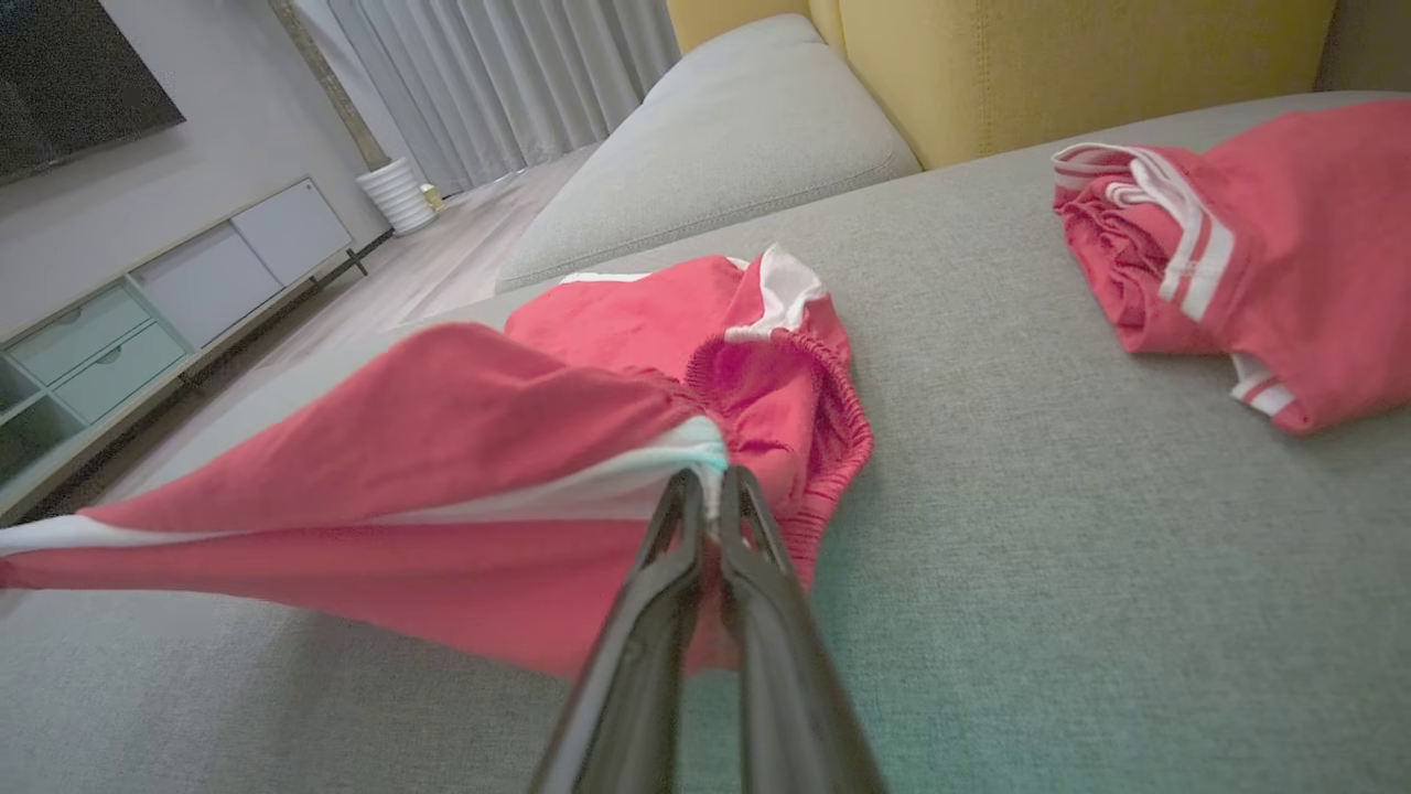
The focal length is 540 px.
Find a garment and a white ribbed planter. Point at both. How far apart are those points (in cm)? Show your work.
Garment: pixel (428, 511), depth ≈ 13.7 cm
White ribbed planter: pixel (389, 185), depth ≈ 310.4 cm
Difference across the image ≈ 231.6 cm
Depth difference = 310.4 − 13.7 = 296.7 cm
Distance = √(difference across the image² + depth difference²) = √(231.6² + 296.7²) = 376.4 cm
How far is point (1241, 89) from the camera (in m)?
0.44
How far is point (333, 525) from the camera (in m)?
0.14
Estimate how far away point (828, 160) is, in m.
0.60
